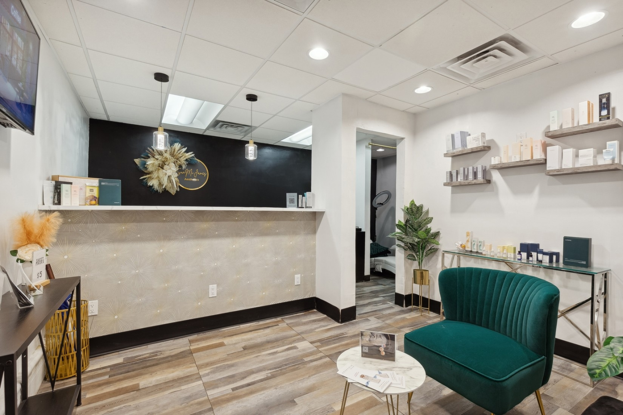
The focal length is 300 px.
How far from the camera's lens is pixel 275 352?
2668mm

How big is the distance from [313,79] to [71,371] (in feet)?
10.6

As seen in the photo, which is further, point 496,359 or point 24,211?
point 24,211

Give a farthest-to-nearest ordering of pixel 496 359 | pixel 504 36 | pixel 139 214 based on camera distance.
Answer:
pixel 139 214 → pixel 504 36 → pixel 496 359

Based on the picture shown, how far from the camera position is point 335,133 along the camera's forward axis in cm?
350

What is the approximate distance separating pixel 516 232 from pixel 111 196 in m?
3.86

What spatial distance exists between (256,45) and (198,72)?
787 mm

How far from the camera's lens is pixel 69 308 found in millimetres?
2129

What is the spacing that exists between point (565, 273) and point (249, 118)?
405 cm

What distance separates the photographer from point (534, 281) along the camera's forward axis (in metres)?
1.87

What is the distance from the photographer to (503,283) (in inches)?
80.1

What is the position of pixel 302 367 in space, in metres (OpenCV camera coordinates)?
(-0.08, 1.31, 2.41)

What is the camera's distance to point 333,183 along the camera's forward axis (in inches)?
139

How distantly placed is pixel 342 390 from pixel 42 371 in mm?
2159

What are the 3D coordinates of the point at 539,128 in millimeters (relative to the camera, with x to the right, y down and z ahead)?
(2190, -755, 2838)

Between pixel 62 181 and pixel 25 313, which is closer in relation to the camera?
pixel 25 313

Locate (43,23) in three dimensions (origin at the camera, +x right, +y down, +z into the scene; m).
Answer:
(-1.90, -1.31, 2.10)

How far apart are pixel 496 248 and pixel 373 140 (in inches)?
118

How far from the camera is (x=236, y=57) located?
2.58 m

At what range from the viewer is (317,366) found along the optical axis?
2438 mm

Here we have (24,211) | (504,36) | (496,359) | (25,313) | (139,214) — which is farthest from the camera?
(139,214)

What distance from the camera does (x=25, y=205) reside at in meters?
1.94

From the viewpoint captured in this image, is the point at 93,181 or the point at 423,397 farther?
the point at 93,181
